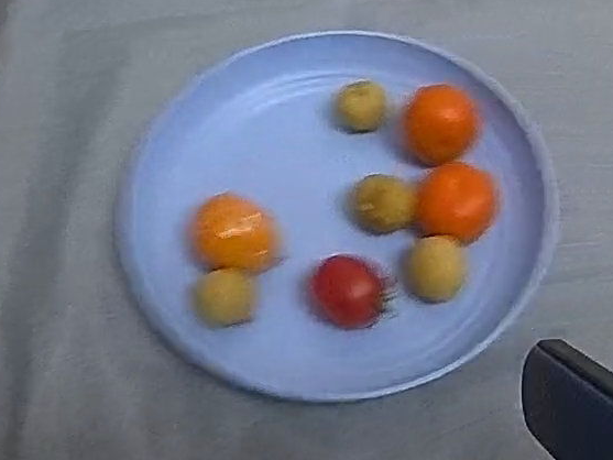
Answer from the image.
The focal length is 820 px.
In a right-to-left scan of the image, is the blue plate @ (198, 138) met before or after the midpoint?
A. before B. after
B.
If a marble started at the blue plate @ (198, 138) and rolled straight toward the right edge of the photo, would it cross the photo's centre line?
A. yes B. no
A.
